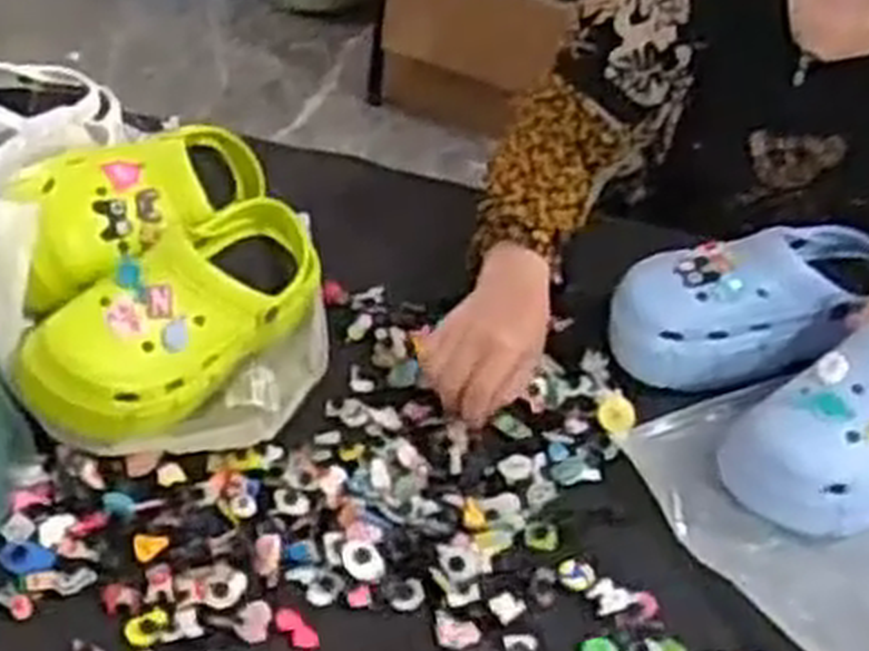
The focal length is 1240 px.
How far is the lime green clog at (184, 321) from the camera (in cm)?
95.6
